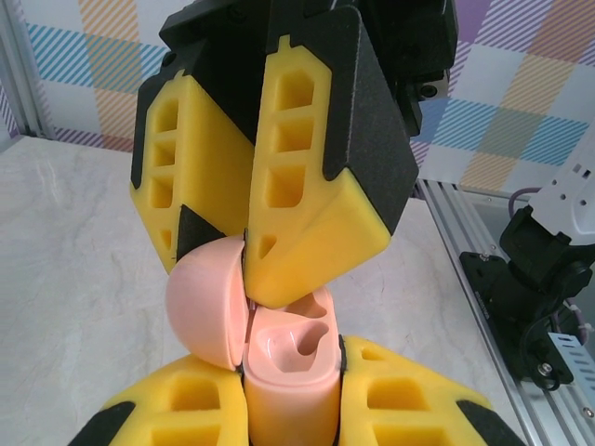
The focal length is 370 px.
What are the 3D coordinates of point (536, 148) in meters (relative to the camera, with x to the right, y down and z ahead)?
(0.457, -0.142, 0.676)

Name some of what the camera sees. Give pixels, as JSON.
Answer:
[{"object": "pale pink glossy charging case", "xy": [288, 372]}]

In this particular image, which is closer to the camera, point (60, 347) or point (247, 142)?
point (247, 142)

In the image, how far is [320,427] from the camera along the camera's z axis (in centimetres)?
6.8

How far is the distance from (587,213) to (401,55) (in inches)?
13.43

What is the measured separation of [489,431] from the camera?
0.174ft

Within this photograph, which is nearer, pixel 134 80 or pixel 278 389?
pixel 278 389

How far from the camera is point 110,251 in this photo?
44.8 centimetres

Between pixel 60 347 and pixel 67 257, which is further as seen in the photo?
pixel 67 257

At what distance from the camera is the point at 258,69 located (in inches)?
5.08

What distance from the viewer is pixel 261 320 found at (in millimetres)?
81

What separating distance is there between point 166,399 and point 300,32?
8.3 cm

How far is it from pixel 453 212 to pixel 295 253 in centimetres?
63.2

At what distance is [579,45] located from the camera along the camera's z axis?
0.568 meters

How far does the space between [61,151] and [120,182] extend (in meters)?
0.134

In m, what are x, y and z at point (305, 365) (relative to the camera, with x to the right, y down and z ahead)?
(0.003, 0.029, 0.074)

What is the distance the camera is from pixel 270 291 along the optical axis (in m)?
0.086

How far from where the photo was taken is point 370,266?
50.3 centimetres
